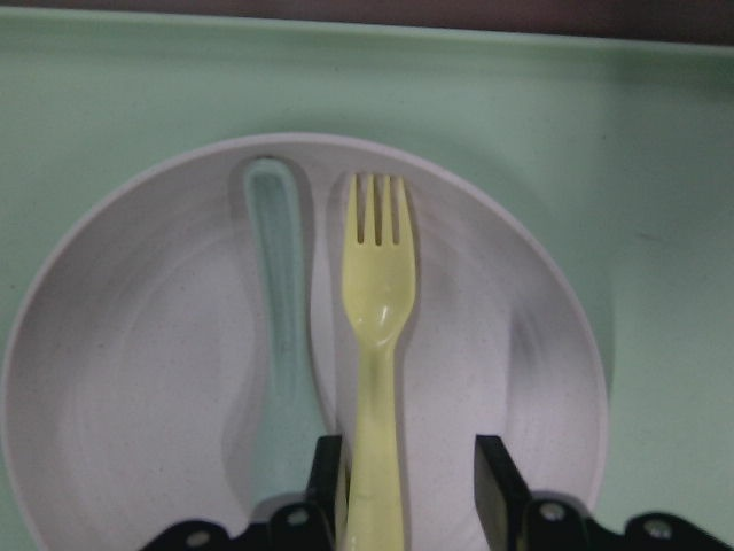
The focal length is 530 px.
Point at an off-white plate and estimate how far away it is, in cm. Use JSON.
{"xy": [135, 361], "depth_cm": 19.3}
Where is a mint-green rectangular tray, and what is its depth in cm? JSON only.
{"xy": [600, 140], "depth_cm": 18.6}
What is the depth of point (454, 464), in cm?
20.5
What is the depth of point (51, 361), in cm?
17.9
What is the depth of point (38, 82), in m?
0.18
